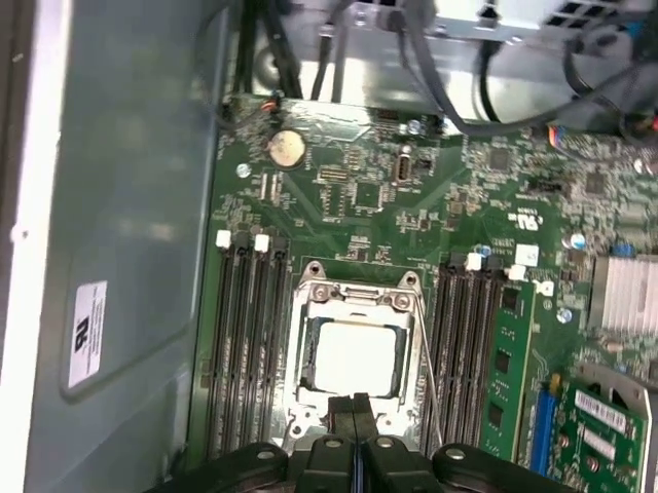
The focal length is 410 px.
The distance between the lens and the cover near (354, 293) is 22.9cm.
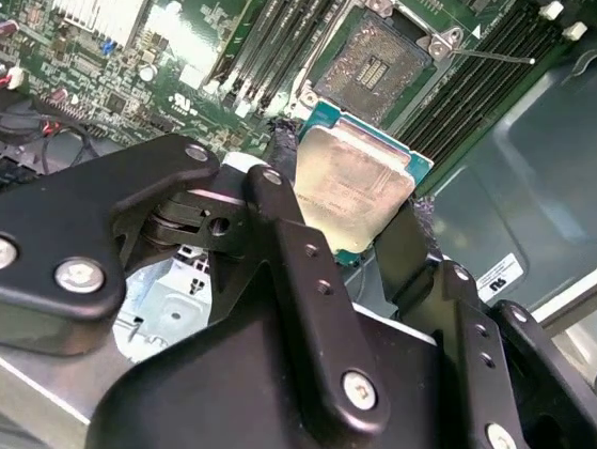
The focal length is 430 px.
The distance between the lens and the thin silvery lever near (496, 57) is 25.2cm.
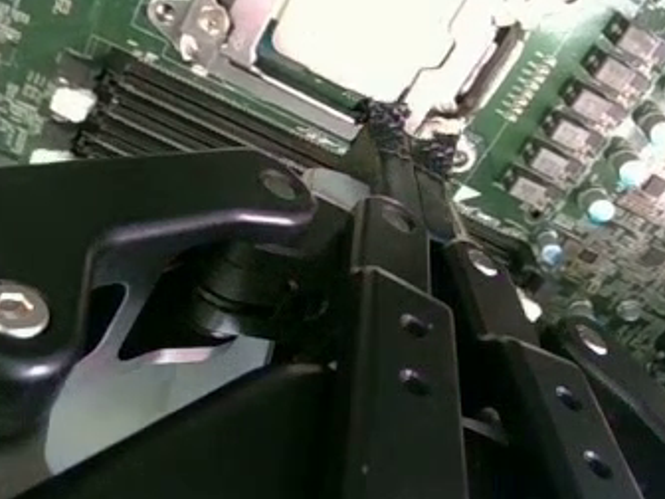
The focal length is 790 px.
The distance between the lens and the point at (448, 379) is 8.6cm.
